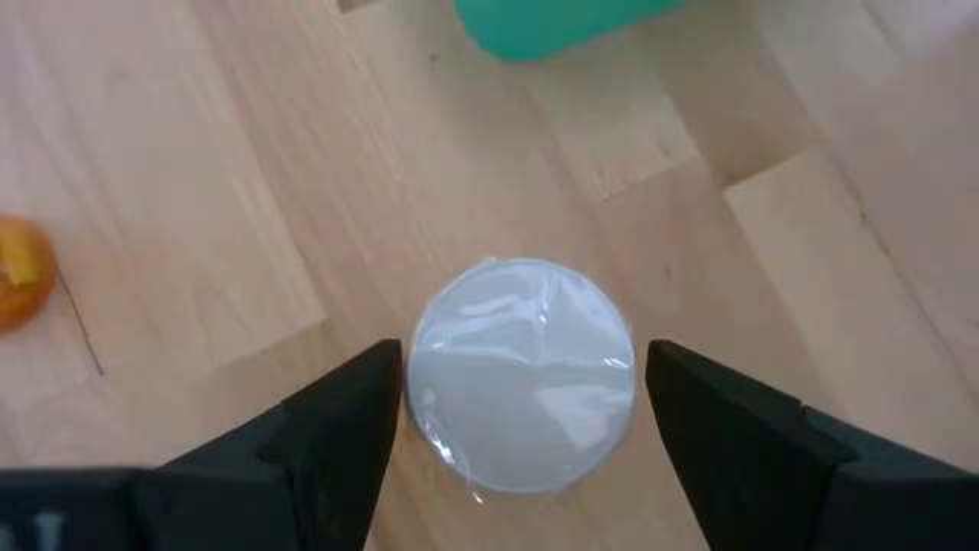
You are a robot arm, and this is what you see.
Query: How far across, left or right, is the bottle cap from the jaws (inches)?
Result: 0.2 inches to the left.
